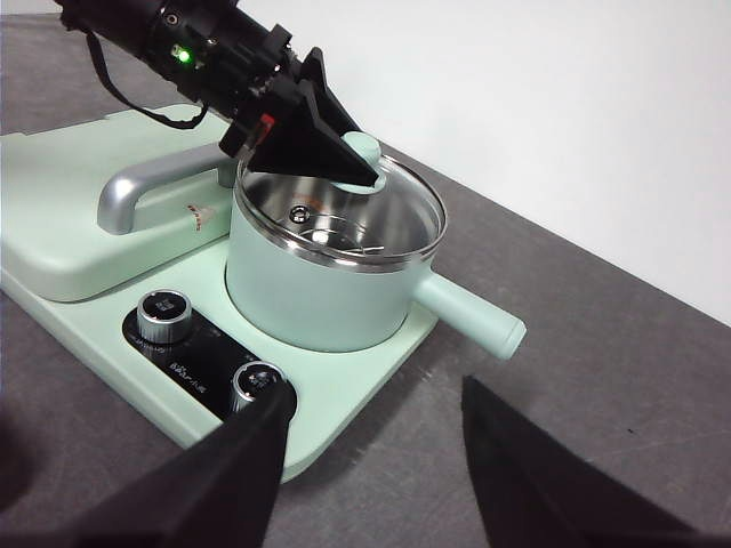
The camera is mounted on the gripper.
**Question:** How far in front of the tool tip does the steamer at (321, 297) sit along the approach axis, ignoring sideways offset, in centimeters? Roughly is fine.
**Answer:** Approx. 21 centimeters.

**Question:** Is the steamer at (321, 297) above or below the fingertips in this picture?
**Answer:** In the picture, the steamer at (321, 297) is above the fingertips.

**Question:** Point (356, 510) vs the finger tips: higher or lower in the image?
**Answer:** Point (356, 510) is lower in the image.

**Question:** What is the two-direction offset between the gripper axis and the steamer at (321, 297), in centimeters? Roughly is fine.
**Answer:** Shift 4 centimeters to the left and 7 centimeters down.

